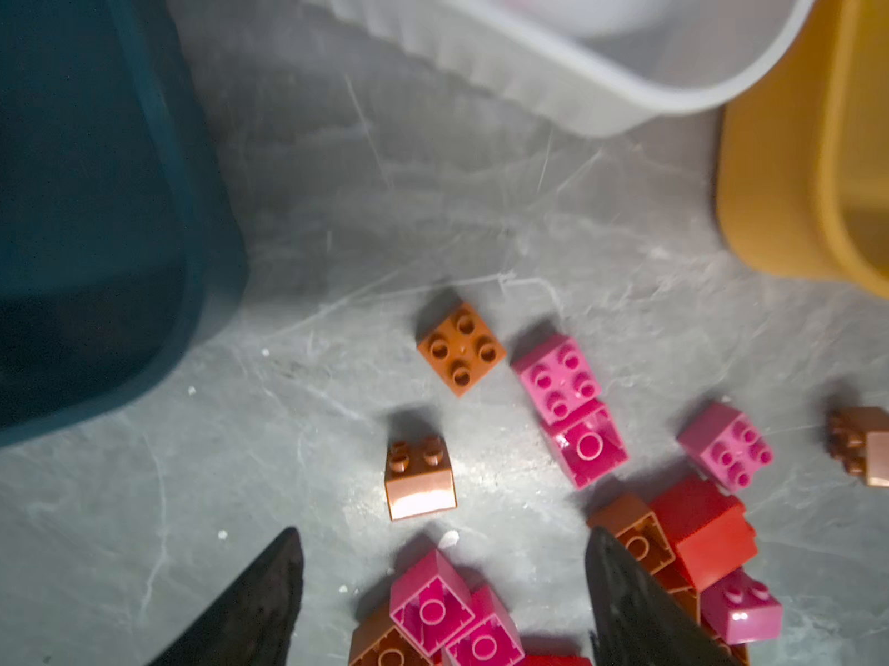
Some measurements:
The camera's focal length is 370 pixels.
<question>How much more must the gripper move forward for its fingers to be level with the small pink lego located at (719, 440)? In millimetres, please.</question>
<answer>Around 94 millimetres forward.</answer>
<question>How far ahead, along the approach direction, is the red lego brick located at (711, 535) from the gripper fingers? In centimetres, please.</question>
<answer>Still 6.7 centimetres.</answer>
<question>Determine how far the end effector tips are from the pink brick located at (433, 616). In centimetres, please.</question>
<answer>Looks like 13.0 centimetres.</answer>
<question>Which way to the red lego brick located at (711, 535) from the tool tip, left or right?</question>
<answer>Hmm, right.</answer>
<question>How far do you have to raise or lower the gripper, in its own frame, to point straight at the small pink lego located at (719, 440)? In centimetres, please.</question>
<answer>Move 5.1 centimetres down.</answer>
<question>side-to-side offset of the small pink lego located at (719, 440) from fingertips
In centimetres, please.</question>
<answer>I'd say 14.5 centimetres to the right.</answer>
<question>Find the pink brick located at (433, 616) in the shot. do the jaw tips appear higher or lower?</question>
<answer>The jaw tips are higher in the shot.</answer>
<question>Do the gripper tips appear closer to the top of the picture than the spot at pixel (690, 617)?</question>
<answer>Yes.</answer>
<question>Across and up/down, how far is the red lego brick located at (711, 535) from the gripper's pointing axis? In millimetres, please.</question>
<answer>It's 136 millimetres to the right and 88 millimetres down.</answer>
